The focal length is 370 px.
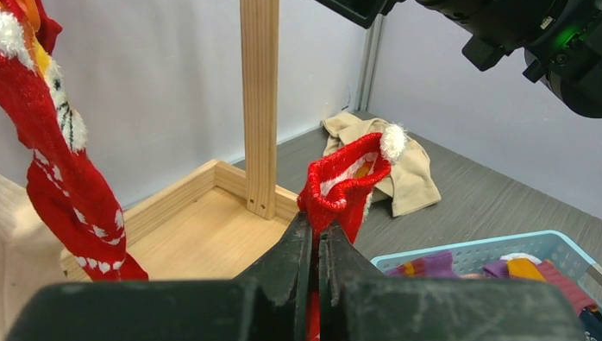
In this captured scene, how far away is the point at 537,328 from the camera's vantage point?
0.099ft

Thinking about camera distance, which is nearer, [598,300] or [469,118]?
[598,300]

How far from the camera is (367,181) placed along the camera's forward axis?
0.449 ft

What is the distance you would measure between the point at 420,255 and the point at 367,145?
0.34 m

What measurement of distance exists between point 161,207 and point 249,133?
17.7 cm

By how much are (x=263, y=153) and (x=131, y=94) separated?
8.55 inches

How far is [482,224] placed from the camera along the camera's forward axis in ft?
2.07

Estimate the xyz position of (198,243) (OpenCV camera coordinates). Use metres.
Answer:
(-0.148, 0.107, 0.548)

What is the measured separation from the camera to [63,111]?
6.03 inches

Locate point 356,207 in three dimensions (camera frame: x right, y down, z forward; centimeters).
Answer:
(2.1, 1.4, 13.9)

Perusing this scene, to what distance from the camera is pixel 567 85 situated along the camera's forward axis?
0.21 meters

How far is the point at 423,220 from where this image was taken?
2.054 feet

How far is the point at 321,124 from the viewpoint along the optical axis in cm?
90.5

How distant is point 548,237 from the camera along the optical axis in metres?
0.49

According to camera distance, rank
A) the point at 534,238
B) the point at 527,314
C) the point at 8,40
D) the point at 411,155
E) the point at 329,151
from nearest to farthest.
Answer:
the point at 527,314 → the point at 8,40 → the point at 534,238 → the point at 411,155 → the point at 329,151

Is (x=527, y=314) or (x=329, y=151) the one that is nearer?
(x=527, y=314)

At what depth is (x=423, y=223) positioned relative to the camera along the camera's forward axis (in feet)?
2.04

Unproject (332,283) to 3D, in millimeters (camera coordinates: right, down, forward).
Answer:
(7, 24, 77)

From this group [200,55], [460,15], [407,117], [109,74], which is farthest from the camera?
[407,117]

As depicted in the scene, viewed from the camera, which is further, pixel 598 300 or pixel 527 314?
pixel 598 300

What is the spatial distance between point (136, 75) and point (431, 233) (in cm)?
51.6

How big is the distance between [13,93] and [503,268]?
485mm

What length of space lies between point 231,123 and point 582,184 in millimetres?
681
